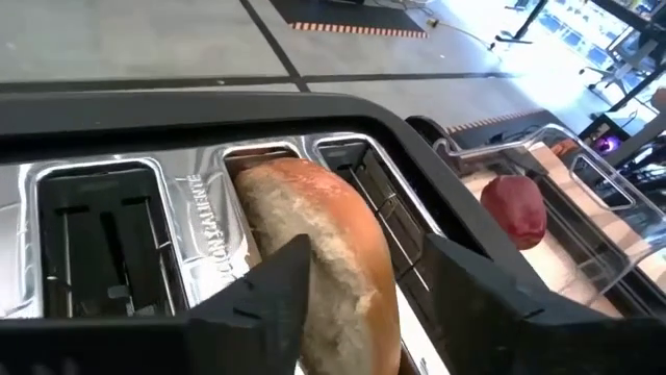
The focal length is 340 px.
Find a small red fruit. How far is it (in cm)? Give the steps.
Pixel: (512, 199)
Endpoints: (496, 178), (543, 236)
Apparent size = sqrt((543 - 496)^2 + (236 - 178)^2) = 75 px
True size ≈ 8.0 cm
Depth = focal length * true size / apparent size = 340 * 8.0 / 75 = 36.3 cm
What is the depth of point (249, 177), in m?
0.131
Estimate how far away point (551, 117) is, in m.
2.752
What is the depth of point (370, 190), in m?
0.174
